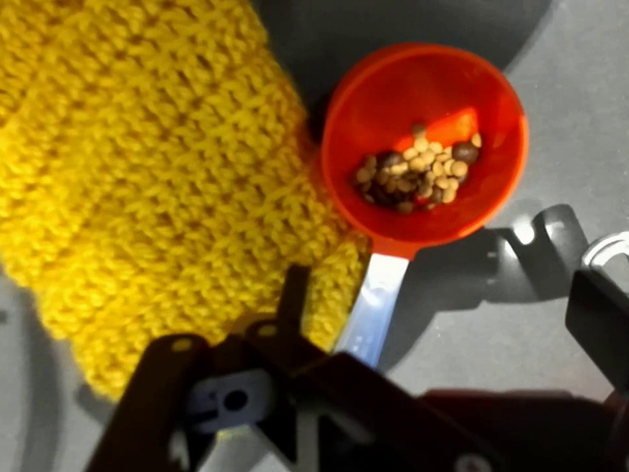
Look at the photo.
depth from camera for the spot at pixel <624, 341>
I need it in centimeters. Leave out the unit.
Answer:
12.3
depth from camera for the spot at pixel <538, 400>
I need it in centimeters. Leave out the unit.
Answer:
9.1
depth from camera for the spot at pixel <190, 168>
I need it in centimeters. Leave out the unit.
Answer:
14.8
